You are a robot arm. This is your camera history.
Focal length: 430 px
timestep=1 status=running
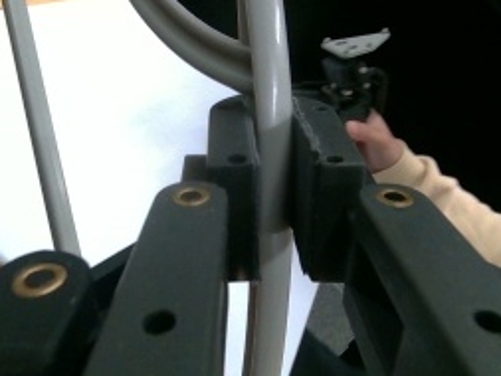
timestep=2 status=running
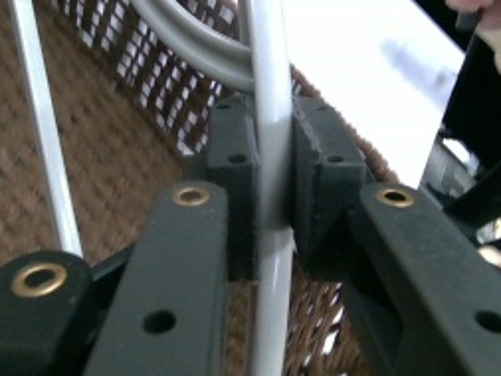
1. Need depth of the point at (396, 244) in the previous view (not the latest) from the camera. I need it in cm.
6.7
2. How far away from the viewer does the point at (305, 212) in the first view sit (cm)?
9.0
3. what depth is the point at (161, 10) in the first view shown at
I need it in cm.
11.2
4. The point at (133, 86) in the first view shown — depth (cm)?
54.6
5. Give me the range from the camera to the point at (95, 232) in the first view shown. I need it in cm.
37.6
